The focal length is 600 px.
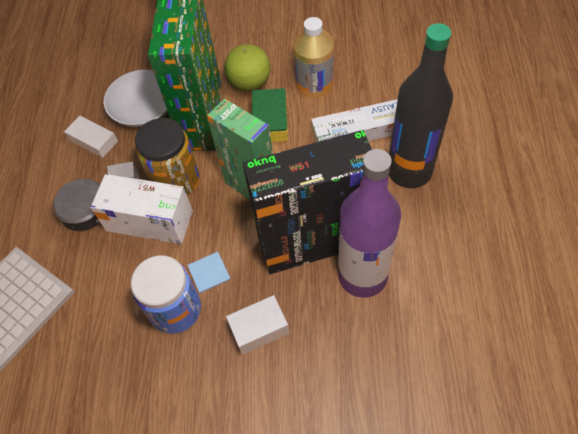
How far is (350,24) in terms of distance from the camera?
1180 mm

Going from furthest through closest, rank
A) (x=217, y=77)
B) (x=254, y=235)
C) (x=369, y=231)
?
(x=217, y=77), (x=254, y=235), (x=369, y=231)

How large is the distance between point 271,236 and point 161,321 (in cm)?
19.4

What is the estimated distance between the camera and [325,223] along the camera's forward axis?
83.5 cm

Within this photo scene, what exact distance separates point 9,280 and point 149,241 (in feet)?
0.715

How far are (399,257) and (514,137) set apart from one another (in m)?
0.308

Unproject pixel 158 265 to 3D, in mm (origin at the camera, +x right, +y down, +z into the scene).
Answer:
(-177, 65, 817)

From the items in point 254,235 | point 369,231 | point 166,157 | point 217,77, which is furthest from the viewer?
point 217,77

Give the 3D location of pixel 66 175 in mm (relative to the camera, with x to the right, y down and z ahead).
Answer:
(-384, -72, 1038)

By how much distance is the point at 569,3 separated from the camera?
3.857 feet

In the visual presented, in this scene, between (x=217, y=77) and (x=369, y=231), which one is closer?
(x=369, y=231)

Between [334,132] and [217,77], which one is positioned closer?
[334,132]

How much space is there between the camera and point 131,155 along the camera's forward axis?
3.448 feet

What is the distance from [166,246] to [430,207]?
42.8 cm

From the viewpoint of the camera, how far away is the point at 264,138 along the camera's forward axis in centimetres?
85.0

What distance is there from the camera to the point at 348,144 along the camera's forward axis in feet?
2.530

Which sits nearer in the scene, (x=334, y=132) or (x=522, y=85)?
(x=334, y=132)

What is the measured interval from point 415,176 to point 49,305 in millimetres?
597

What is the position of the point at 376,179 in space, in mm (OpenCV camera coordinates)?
(96, -42, 660)

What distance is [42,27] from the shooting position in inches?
48.19

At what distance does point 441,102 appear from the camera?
0.817 meters

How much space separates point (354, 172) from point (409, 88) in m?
0.162

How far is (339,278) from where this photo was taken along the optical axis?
2.968 feet
